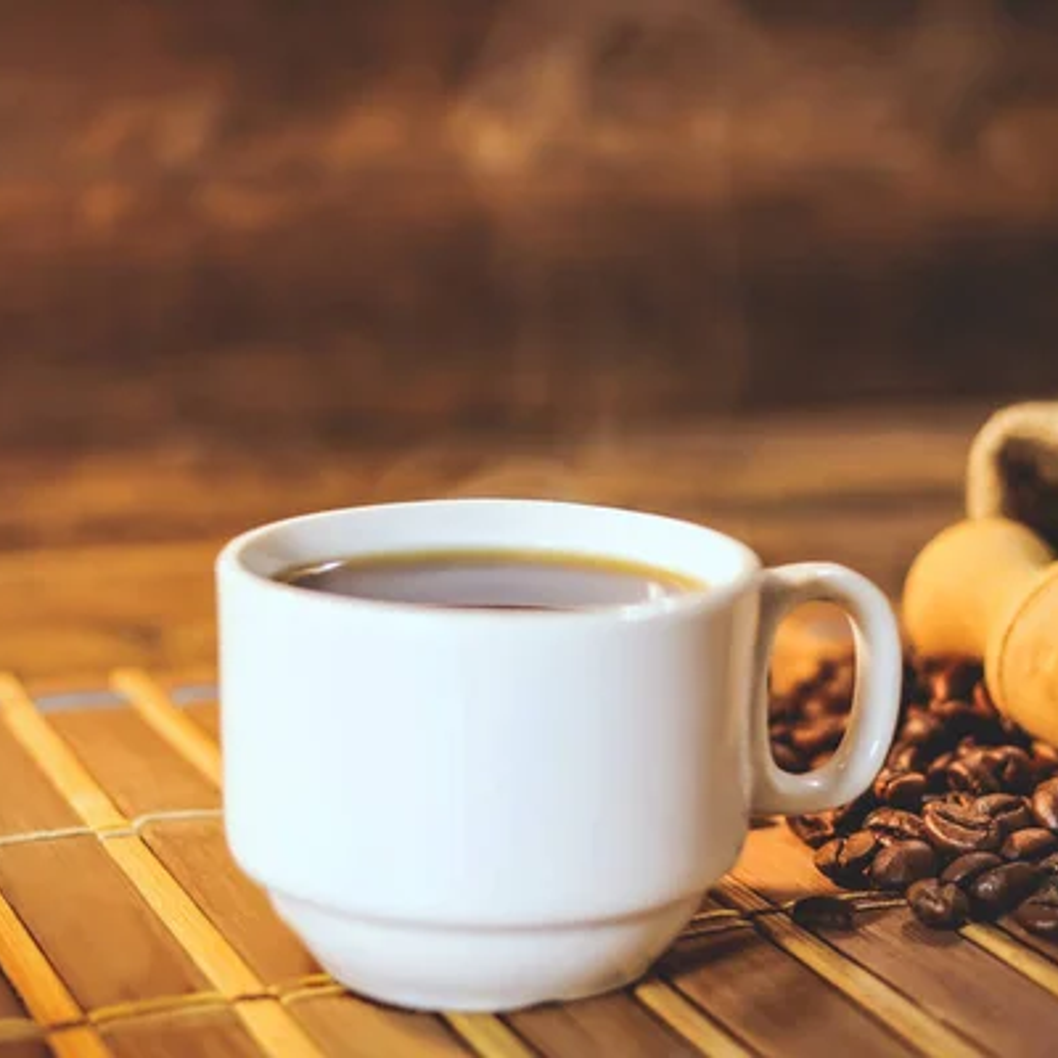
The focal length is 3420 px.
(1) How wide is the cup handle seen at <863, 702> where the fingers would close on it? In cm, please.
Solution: 2.3 cm
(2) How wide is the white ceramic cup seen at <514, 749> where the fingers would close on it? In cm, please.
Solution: 7.2 cm
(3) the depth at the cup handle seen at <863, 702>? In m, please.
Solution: 0.531 m
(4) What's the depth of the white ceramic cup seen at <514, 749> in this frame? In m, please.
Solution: 0.485 m
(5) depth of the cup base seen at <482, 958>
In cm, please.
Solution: 49.5 cm
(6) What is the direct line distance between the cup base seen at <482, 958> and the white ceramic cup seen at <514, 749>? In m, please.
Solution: 0.033 m
